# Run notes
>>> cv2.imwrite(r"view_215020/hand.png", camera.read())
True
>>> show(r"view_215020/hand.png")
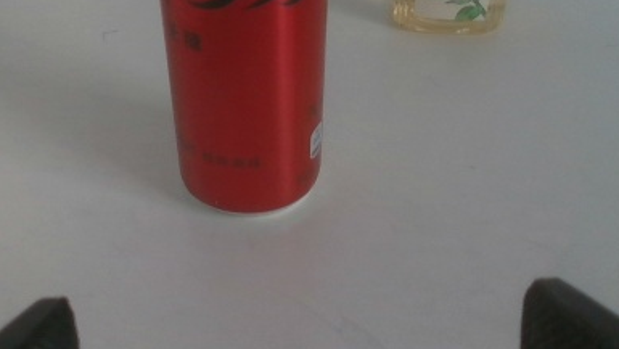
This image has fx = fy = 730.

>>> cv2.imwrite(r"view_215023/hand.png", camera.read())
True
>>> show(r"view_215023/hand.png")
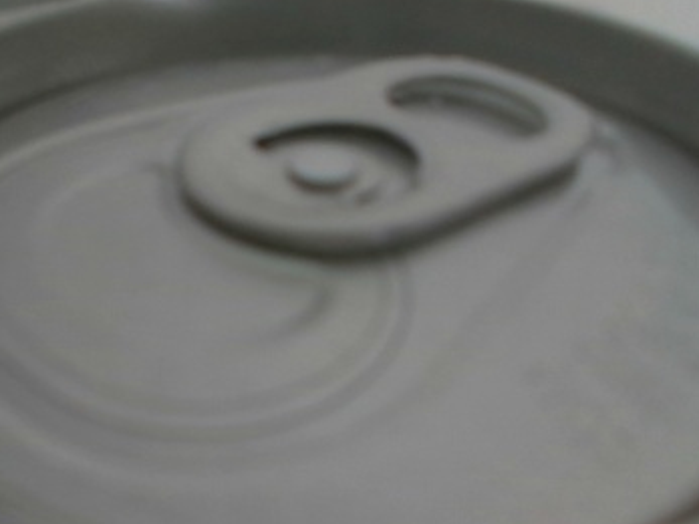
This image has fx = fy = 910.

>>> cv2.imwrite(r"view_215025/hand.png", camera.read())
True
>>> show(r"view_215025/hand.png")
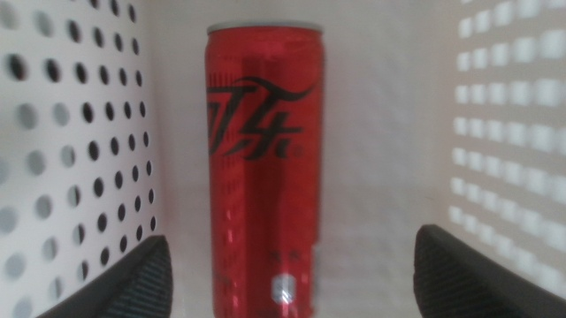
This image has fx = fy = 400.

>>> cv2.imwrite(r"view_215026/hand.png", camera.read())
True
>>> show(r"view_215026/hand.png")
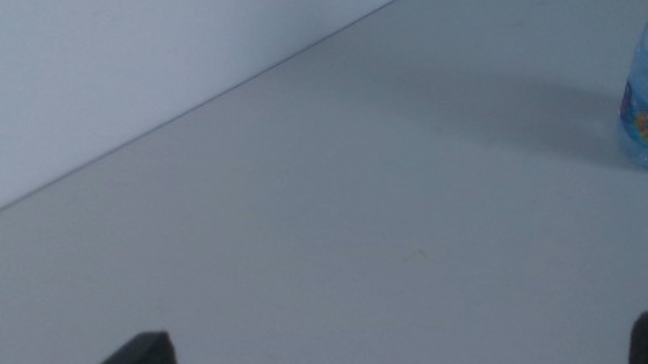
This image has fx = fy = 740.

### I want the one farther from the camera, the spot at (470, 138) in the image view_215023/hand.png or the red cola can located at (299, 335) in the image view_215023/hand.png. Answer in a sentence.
Seen from the camera, of the spot at (470, 138) in the image view_215023/hand.png and the red cola can located at (299, 335) in the image view_215023/hand.png the further one is the spot at (470, 138) in the image view_215023/hand.png.

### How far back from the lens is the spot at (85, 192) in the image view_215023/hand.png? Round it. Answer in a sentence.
Along the camera's viewing axis, the spot at (85, 192) in the image view_215023/hand.png is 0.23 m out.

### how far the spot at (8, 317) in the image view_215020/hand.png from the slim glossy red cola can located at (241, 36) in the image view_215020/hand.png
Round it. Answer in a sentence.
The distance separating the spot at (8, 317) in the image view_215020/hand.png and the slim glossy red cola can located at (241, 36) in the image view_215020/hand.png is roughly 0.12 m.

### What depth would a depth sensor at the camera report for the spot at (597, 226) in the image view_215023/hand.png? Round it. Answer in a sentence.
The spot at (597, 226) in the image view_215023/hand.png is at a depth of 0.23 m.

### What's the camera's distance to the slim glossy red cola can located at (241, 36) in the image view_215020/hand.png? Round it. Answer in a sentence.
Along the camera's viewing axis, the slim glossy red cola can located at (241, 36) in the image view_215020/hand.png is 0.23 m out.

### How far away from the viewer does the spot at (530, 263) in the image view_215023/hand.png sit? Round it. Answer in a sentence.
The depth of the spot at (530, 263) in the image view_215023/hand.png is 0.22 m.

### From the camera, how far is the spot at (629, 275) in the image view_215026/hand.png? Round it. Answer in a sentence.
The spot at (629, 275) in the image view_215026/hand.png sits 0.44 m from the camera.

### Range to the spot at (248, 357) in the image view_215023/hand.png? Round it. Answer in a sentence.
The spot at (248, 357) in the image view_215023/hand.png appears at a camera distance of 0.20 m.

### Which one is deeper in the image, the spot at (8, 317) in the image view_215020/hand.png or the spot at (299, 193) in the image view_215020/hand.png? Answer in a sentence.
Of the spot at (299, 193) in the image view_215020/hand.png and the spot at (8, 317) in the image view_215020/hand.png, the more distant from the viewpoint is the spot at (299, 193) in the image view_215020/hand.png.

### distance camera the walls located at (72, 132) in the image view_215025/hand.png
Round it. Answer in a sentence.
Measured from the camera, the walls located at (72, 132) in the image view_215025/hand.png is 0.16 m away.

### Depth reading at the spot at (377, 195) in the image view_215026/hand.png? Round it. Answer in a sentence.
The z-distance from the camera to the spot at (377, 195) in the image view_215026/hand.png is 0.51 m.

